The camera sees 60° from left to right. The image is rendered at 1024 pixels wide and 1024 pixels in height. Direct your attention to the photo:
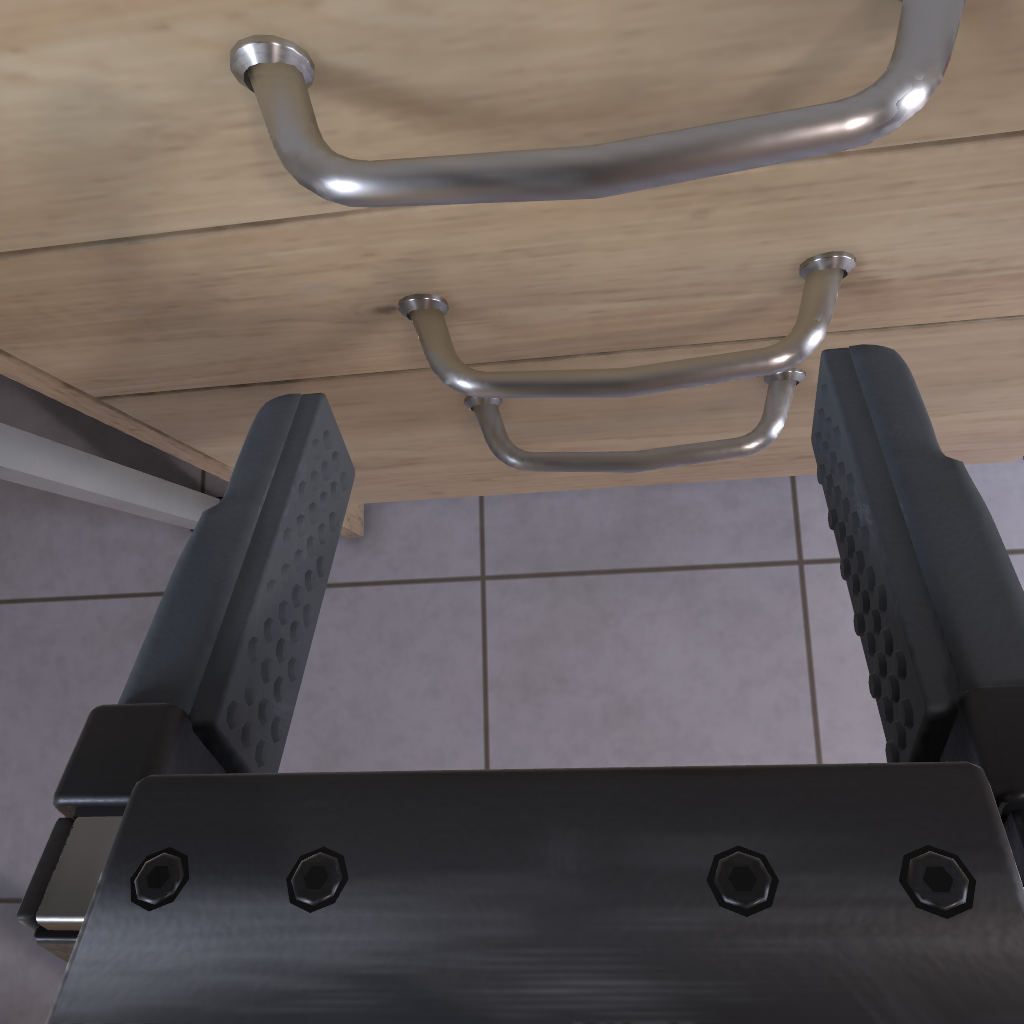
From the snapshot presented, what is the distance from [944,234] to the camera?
0.320 m

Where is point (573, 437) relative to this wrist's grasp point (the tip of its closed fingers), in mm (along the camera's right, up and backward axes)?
(31, 33, -433)

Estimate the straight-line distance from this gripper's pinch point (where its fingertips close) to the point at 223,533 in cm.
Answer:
5.1

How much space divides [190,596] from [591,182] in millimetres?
140

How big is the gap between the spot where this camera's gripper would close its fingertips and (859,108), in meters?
0.116

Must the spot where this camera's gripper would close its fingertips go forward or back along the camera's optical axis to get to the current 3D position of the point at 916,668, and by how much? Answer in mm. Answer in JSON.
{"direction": "back", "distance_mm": 46}

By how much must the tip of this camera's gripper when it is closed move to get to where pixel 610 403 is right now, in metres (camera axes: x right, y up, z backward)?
(0.047, 0.047, -0.368)

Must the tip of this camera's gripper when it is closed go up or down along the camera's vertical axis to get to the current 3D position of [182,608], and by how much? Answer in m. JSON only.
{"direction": "down", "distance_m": 0.025}

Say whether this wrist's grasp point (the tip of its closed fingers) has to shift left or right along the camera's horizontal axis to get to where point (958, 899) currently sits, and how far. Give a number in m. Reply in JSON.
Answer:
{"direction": "right", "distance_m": 0.022}

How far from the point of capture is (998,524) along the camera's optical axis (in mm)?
796

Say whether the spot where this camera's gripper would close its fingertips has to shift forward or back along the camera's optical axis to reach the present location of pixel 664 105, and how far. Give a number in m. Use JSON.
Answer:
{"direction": "forward", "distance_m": 0.115}

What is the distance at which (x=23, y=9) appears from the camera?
204 mm

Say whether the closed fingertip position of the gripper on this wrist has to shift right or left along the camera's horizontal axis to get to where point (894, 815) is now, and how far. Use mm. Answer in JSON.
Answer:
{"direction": "right", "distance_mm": 19}

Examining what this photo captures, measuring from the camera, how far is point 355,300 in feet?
1.179

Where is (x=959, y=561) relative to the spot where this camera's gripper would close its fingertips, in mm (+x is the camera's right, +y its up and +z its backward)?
(37, -19, 40)

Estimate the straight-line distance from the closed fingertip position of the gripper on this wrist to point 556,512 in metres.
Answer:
0.737

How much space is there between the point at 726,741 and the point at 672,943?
78.1 cm

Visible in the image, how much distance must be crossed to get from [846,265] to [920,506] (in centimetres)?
26.7

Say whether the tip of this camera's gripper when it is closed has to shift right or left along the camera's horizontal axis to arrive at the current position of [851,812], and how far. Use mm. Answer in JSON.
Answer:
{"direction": "right", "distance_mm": 16}

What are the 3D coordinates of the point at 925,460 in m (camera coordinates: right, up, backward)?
(0.047, 0.006, -0.100)
